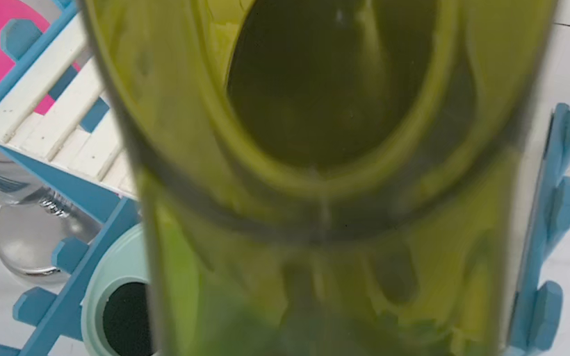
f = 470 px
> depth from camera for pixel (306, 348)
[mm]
116 millimeters
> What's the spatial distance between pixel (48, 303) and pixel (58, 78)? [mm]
160 millimeters
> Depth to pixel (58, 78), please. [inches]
11.0 inches
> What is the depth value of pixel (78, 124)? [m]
0.273 meters
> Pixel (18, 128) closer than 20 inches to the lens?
Yes
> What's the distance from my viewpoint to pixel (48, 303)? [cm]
36.7 centimeters
